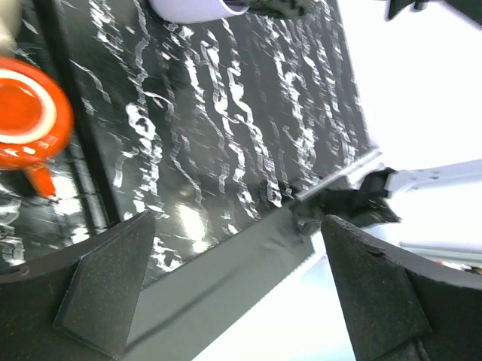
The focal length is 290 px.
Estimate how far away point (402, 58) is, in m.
0.665
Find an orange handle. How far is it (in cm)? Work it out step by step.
Position in the image: (38, 173)
Endpoints: (33, 185), (50, 176)
Apparent size = sqrt((50 - 33)^2 + (185 - 176)^2) = 19 px
True size ≈ 1.4 cm
Depth = focal length * true size / apparent size = 290 * 1.4 / 19 = 21.4 cm
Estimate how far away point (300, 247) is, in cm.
52.9
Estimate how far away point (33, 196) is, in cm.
27.5
